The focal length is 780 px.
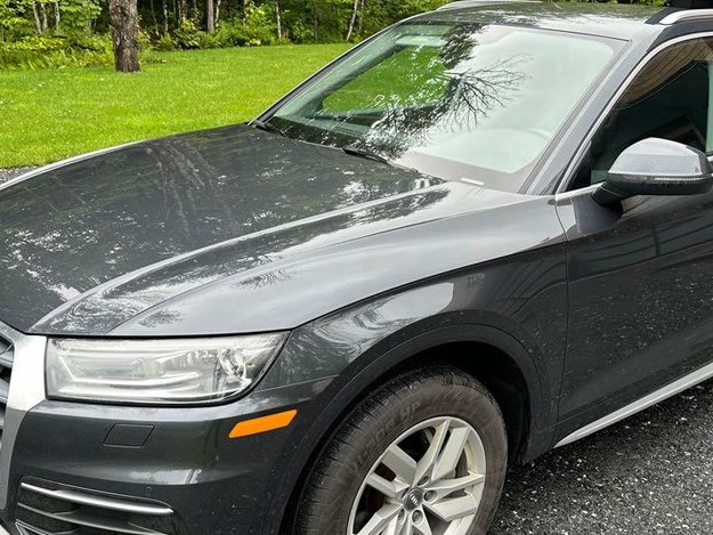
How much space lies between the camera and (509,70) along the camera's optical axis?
9.77 ft

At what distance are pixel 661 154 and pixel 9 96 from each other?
36.9ft

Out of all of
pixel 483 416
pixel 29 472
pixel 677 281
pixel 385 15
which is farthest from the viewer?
pixel 385 15

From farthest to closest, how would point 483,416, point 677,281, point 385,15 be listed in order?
point 385,15 → point 677,281 → point 483,416

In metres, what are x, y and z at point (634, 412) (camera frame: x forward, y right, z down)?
(2.87, 1.06, 0.55)

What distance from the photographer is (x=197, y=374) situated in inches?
74.0

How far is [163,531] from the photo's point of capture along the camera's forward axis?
1897 millimetres

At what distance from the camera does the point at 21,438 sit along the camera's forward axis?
1.94 metres

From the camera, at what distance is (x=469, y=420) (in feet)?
7.53

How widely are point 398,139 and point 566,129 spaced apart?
637 mm

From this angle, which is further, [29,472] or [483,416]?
[483,416]

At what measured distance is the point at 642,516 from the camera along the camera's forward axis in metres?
2.81

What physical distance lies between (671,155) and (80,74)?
546 inches

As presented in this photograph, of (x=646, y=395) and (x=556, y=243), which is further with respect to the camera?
(x=646, y=395)

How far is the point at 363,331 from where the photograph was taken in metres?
1.99

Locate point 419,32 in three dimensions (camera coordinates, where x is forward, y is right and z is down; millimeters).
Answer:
(3544, 289, -1062)

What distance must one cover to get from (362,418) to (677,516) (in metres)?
1.49

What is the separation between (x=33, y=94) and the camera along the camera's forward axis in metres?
12.0

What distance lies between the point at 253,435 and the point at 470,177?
3.90 ft

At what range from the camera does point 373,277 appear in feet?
6.79

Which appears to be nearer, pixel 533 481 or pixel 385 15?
pixel 533 481

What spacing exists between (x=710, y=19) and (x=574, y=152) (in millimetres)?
1081

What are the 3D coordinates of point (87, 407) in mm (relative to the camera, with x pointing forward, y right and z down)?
(1889, -620, 327)
